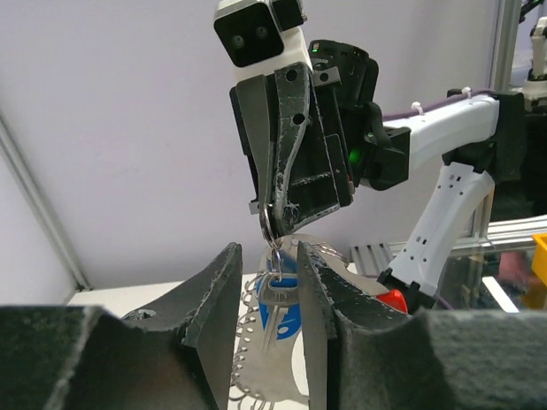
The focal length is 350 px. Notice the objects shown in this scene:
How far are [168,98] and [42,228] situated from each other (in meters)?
0.471

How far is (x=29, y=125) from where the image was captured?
28.77 inches

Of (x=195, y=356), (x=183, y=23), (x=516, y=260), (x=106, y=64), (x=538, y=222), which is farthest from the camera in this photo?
(x=538, y=222)

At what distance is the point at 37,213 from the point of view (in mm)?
817

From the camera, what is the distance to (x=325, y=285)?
9.5 cm

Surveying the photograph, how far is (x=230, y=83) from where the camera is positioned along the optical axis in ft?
2.168

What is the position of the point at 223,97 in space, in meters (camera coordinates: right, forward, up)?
(-0.097, 0.674, 0.209)

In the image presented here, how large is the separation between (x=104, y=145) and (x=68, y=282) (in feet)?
1.328

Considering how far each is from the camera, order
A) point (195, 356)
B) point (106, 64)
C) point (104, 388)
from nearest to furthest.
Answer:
point (104, 388) → point (195, 356) → point (106, 64)

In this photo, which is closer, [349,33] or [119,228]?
[349,33]

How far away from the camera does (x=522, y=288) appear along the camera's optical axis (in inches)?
25.47

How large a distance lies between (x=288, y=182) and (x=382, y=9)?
1.843 ft

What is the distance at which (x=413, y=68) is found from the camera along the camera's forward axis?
0.651 m

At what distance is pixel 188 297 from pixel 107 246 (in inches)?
34.91

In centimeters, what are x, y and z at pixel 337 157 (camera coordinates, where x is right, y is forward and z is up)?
(4.4, 23.7, 3.2)

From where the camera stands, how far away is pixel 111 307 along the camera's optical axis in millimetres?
799

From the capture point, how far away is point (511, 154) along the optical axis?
1.556ft

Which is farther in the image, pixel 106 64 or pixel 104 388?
pixel 106 64

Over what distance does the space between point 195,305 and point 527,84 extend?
2.092 m

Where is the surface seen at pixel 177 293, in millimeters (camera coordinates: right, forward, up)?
(-25, 89, -23)

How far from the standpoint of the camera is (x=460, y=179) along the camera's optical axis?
489mm

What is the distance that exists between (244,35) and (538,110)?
6.316 feet

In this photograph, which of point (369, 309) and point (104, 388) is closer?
point (104, 388)
